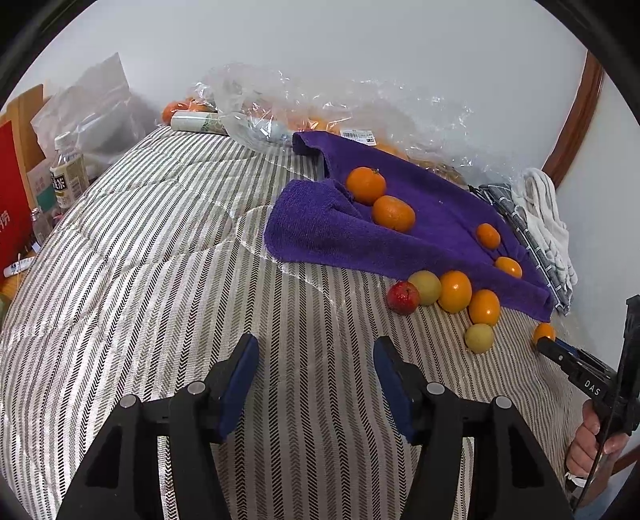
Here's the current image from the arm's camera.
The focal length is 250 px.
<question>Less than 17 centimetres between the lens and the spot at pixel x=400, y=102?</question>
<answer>no</answer>
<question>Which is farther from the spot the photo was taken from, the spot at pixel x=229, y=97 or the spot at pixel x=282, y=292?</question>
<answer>the spot at pixel x=229, y=97</answer>
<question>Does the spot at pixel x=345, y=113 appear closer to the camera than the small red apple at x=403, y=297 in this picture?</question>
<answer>no</answer>
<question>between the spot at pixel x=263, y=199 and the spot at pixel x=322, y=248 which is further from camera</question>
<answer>the spot at pixel x=263, y=199</answer>
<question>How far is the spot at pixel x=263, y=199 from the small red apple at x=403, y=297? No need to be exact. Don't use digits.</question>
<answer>fourteen centimetres</answer>
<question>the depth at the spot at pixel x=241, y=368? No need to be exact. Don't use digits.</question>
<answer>nine centimetres</answer>
